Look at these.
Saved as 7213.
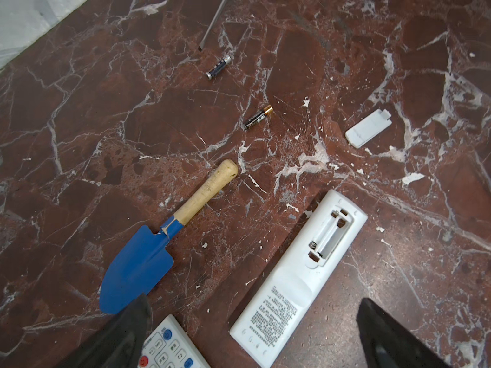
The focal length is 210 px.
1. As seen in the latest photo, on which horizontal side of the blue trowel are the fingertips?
Right.
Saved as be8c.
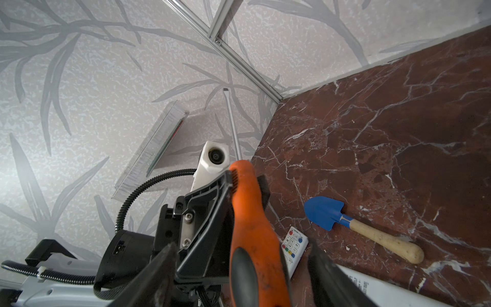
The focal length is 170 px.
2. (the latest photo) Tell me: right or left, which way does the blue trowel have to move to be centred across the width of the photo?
Left.
